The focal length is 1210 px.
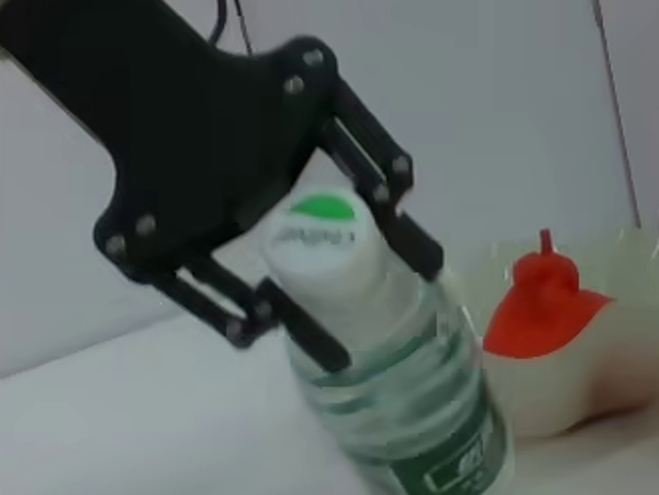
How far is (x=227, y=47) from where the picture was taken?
3.459 feet

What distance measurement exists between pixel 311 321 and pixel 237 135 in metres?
0.060

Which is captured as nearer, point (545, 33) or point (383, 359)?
point (383, 359)

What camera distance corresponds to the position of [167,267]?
36.3cm

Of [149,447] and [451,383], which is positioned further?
[149,447]

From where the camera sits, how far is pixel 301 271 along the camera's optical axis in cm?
36.7

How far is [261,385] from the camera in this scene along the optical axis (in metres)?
0.746

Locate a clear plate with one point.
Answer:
[609, 375]

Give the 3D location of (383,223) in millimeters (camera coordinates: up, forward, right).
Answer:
(7, 370, 17)

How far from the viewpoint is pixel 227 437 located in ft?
2.147

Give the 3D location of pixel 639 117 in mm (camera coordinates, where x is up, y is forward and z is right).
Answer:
(79, 731, 189)

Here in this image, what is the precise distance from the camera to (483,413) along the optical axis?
41.9 centimetres

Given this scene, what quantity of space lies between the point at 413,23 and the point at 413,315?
20.74 inches

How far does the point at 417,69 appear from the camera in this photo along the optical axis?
0.891 metres

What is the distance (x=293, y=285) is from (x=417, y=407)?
66 mm

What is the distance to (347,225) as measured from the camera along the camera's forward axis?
0.369 m

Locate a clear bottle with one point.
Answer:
(399, 383)

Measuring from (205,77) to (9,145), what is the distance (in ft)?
2.044
